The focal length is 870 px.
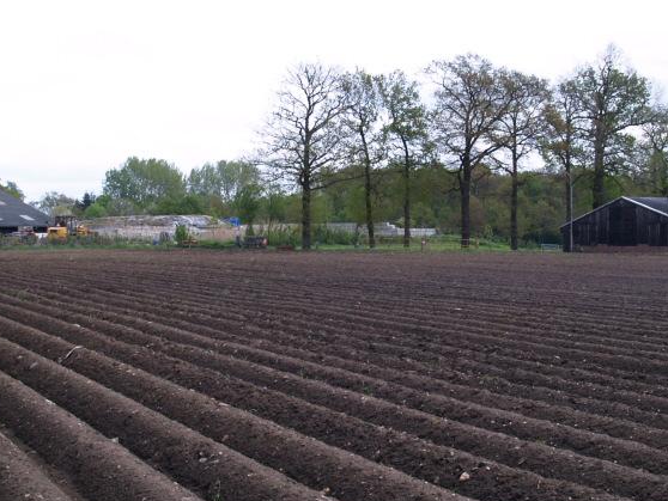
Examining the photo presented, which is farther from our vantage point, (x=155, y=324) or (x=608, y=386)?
(x=155, y=324)

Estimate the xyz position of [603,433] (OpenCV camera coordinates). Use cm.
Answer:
(243, 165, 773)

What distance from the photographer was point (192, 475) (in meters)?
7.00

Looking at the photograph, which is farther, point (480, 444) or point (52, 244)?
point (52, 244)

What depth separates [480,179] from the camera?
71.1 metres

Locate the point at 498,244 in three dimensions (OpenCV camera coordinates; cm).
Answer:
(1451, -53, 7609)

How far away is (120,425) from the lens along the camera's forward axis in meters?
8.50

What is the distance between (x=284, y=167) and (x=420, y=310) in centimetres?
4658

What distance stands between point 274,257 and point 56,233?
32.2 metres

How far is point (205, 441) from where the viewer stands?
7.61 metres

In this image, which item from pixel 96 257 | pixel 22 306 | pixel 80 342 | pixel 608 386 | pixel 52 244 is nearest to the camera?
pixel 608 386

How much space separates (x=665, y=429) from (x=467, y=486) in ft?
7.90

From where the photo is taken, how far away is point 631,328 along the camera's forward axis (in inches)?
580

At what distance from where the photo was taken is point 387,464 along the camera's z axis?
7062mm

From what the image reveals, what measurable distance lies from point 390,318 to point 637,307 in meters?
5.64

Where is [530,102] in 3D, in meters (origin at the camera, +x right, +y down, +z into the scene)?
(14.85, -11.20, 65.25)

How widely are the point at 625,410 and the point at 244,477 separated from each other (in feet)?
13.2

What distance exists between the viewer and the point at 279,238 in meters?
69.0

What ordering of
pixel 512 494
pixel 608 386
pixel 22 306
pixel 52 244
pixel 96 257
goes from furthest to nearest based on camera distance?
1. pixel 52 244
2. pixel 96 257
3. pixel 22 306
4. pixel 608 386
5. pixel 512 494

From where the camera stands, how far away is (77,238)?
65.1m

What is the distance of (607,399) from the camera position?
9.10m

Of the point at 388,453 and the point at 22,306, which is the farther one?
the point at 22,306

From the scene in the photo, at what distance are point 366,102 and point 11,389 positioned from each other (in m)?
59.2
